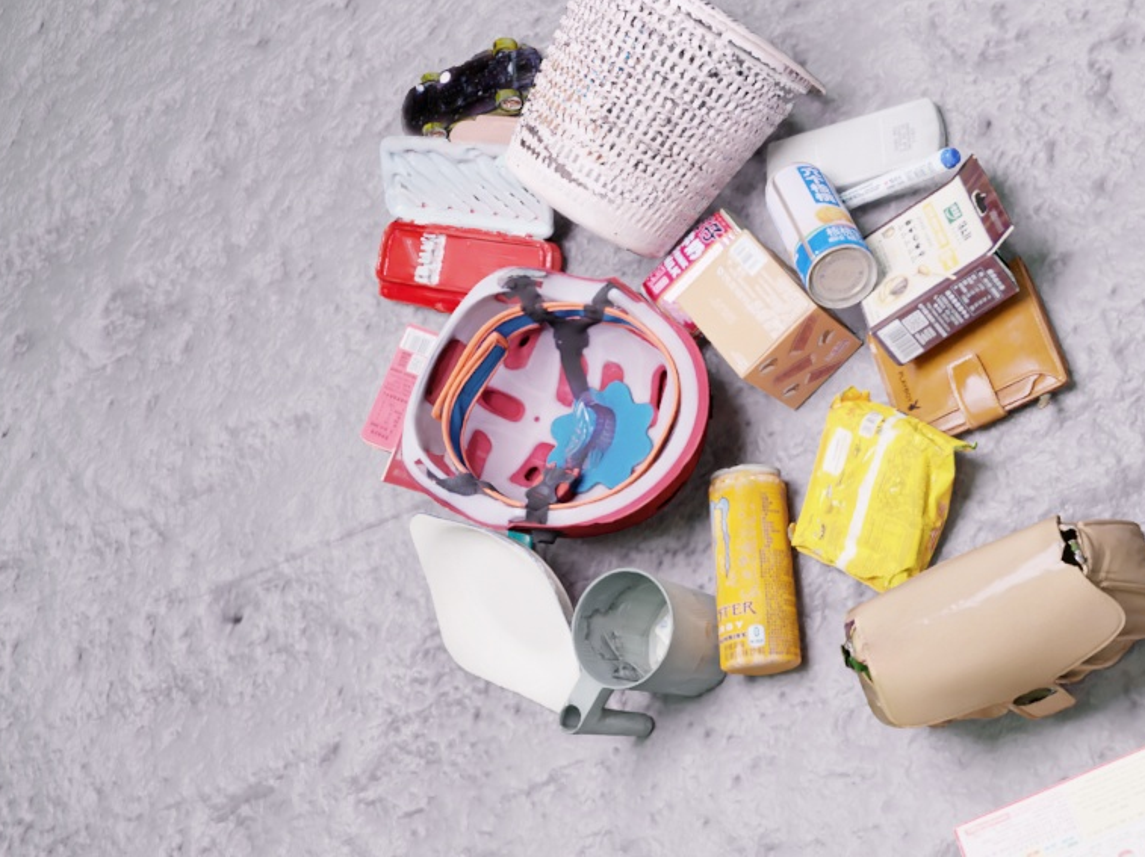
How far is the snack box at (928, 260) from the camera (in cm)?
100.7
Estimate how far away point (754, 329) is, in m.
1.014
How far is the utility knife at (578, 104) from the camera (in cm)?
120.1
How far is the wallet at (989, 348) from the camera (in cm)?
100.7
